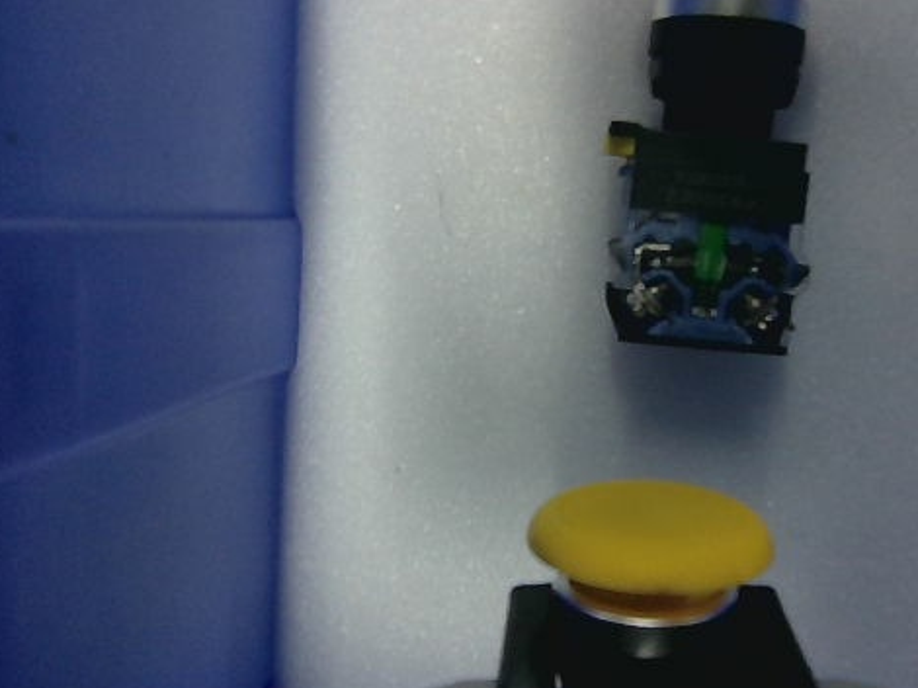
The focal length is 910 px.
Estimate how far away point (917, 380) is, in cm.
20.0
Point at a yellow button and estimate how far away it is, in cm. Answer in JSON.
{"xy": [629, 536], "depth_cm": 13.8}
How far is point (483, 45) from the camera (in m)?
0.19
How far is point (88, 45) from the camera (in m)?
0.12
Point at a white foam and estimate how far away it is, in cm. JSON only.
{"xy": [477, 16], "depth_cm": 19.3}
